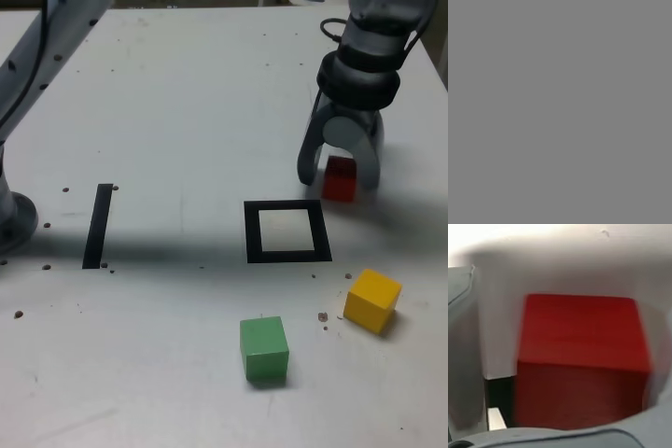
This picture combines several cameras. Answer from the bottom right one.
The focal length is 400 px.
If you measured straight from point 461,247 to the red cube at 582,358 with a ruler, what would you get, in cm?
About 6.2 cm

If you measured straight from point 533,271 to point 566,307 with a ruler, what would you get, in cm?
About 1.9 cm

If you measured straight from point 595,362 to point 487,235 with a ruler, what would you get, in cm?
About 5.9 cm

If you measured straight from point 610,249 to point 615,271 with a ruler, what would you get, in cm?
About 0.9 cm

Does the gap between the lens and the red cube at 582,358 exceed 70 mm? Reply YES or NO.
YES

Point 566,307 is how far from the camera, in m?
About 0.144 m

